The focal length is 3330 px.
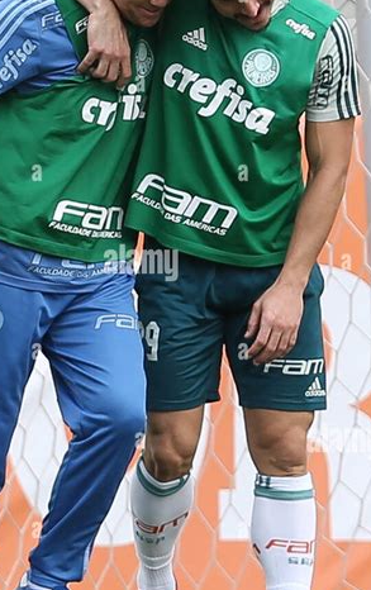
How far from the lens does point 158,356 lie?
19.7 ft

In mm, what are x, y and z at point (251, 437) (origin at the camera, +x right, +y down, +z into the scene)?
(120, 259, 6053)

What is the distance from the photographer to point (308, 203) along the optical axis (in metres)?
5.81

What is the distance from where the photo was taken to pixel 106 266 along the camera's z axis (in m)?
5.86

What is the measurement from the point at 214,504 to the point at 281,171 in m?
2.22

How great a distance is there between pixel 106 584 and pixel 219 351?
1.90 metres

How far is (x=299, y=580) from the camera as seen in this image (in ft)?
19.8

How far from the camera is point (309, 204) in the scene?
5.81 meters

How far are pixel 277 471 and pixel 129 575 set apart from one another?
1930 mm

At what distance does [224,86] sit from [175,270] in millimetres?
365

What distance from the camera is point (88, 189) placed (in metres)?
5.76

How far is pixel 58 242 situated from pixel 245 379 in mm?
492

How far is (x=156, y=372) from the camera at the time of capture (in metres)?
6.01

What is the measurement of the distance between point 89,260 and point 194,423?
45 centimetres

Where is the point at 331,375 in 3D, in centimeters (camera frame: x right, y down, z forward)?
(35, 20, 808)

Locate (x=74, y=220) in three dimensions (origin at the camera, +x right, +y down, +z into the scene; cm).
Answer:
(-19, -13, 574)

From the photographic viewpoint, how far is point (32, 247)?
18.7 ft

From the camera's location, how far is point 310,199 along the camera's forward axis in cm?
581
